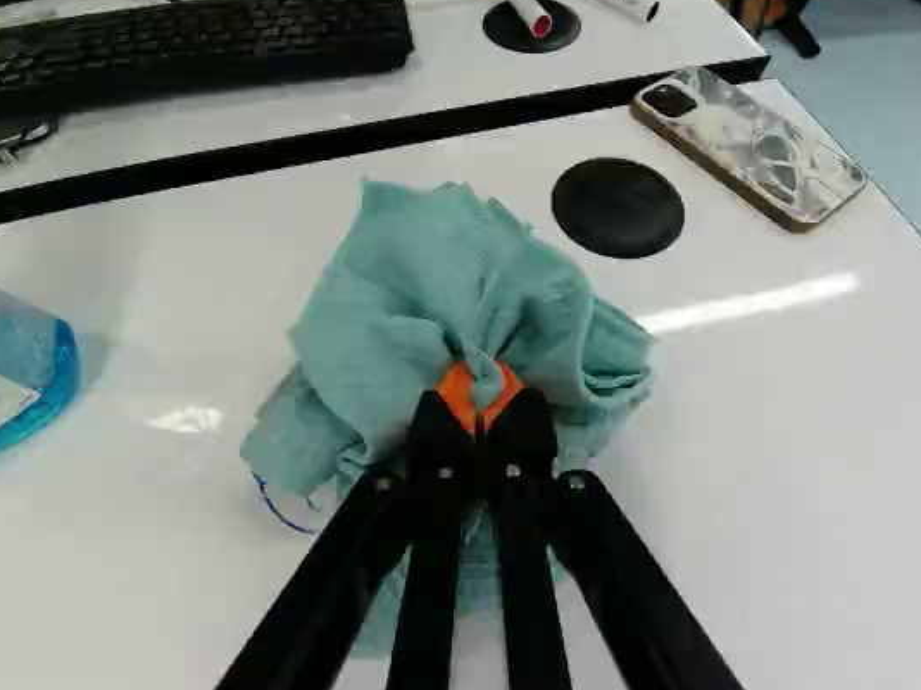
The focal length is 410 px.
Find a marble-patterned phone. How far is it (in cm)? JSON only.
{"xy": [754, 152], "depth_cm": 29.4}
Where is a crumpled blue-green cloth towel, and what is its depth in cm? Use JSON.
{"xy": [428, 283], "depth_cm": 15.2}
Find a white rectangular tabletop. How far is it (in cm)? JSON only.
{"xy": [754, 466], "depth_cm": 20.5}
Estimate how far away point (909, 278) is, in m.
0.26
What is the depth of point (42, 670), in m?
0.17
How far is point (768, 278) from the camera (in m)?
0.26
